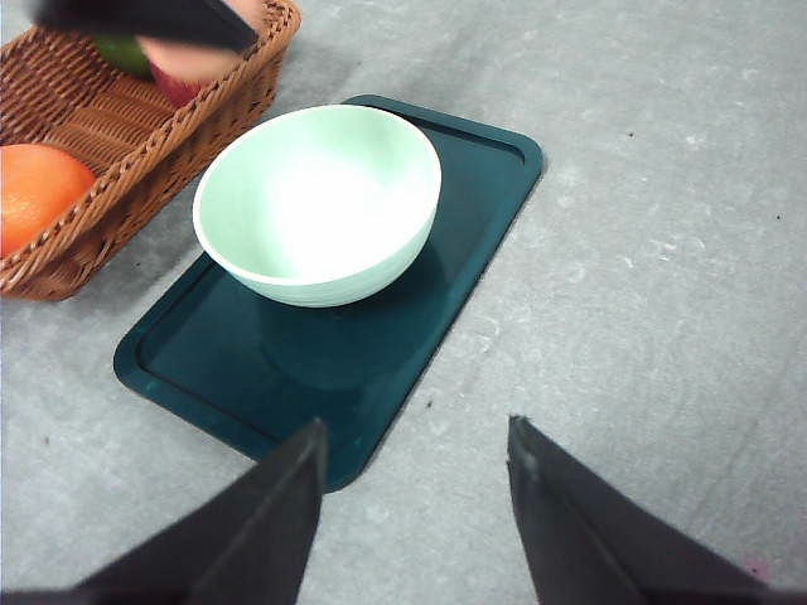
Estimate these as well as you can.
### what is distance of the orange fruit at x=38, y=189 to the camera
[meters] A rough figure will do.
Close to 0.32 m.

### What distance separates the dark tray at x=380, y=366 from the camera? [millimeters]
307 mm or so.

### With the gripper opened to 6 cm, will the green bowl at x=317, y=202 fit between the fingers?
no

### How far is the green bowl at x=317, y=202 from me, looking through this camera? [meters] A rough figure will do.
About 0.36 m.

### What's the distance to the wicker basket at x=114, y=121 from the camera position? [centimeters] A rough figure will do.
45 cm or so.

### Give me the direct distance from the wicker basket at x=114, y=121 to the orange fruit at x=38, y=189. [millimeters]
Estimated: 146 mm.

